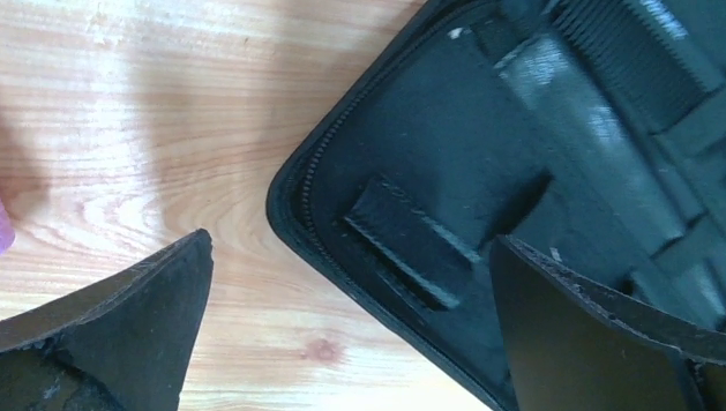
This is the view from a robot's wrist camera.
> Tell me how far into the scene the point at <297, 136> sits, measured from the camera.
6.9 in.
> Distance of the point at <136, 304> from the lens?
3.8 in.
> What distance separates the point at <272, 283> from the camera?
7.6 in.
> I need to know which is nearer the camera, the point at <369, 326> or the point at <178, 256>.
The point at <178, 256>.
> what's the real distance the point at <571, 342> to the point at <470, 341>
3.9 in.
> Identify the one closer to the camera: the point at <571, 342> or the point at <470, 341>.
The point at <571, 342>.
